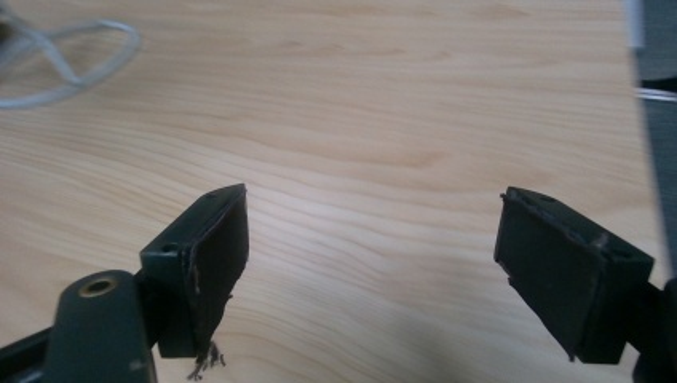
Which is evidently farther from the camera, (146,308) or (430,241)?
(430,241)

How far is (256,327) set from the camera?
0.463 feet

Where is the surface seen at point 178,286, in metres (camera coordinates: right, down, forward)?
(-0.030, 0.018, 0.064)

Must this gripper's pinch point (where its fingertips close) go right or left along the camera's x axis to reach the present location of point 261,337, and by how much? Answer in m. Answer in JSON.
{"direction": "left", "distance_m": 0.040}

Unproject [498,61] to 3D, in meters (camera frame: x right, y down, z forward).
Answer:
(0.107, -0.086, 0.229)

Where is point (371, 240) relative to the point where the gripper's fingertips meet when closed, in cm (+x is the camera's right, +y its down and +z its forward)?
(0.6, 1.6, 4.6)

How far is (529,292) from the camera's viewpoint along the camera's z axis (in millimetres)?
85

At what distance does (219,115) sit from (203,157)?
40mm

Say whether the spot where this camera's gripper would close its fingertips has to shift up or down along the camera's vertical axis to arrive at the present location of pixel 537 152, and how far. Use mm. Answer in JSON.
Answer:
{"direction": "up", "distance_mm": 26}

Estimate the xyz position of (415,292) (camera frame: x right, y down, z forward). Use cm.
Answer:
(3.2, 4.1, 14.1)

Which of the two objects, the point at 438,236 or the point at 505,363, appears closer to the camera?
the point at 505,363

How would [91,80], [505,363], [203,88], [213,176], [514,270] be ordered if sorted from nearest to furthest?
[514,270], [505,363], [213,176], [203,88], [91,80]

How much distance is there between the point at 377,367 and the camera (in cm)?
12.6

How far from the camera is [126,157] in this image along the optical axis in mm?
223

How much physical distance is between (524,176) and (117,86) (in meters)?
0.304

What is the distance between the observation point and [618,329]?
67mm

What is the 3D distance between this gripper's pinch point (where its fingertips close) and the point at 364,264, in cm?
4.7

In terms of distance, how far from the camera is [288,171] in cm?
19.4

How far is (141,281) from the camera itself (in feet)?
0.212

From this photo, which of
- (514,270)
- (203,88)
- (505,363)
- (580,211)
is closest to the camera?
(514,270)

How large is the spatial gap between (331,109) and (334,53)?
0.067 m

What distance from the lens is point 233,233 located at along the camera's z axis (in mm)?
85

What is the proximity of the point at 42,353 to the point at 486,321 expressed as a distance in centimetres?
12.9

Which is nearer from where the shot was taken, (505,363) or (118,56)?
(505,363)

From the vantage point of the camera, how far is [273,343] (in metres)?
0.136

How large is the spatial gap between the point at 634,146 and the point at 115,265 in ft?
0.864

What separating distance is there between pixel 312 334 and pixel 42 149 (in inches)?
9.43
